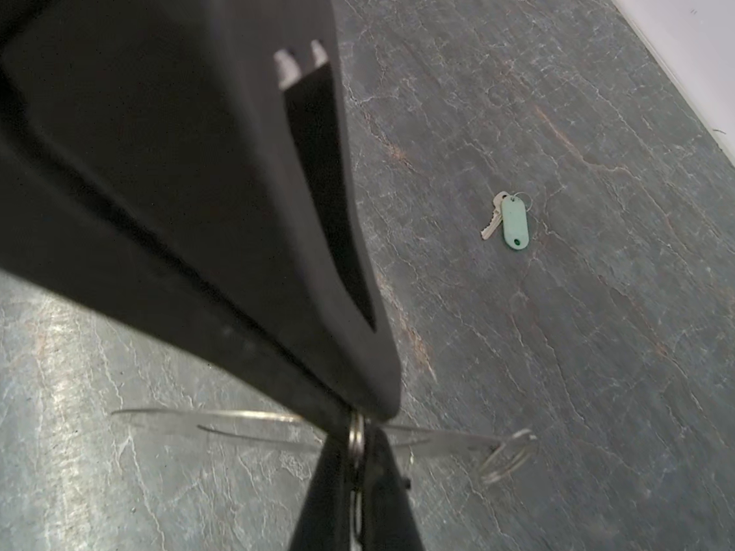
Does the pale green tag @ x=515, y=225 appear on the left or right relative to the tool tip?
right
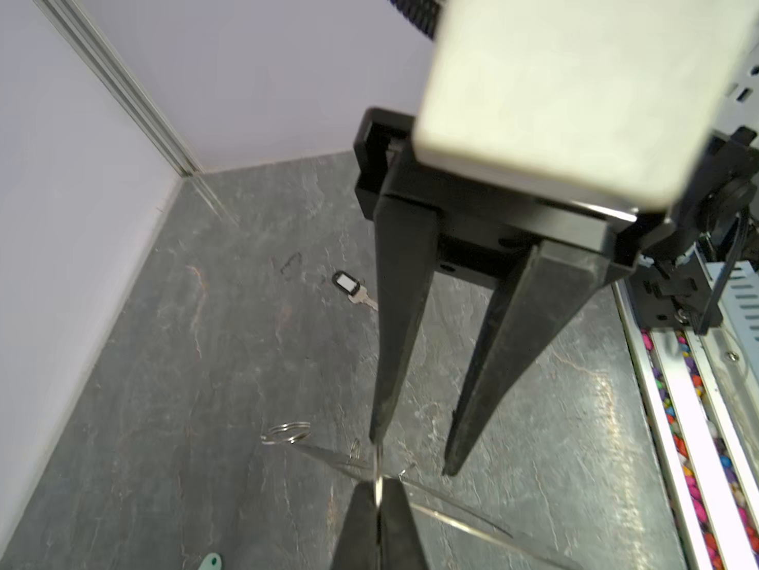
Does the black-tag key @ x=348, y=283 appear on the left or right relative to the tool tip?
left
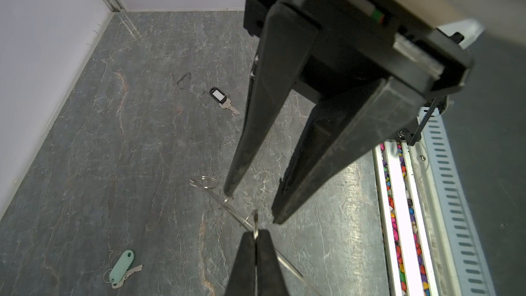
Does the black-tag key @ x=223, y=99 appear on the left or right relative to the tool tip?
left
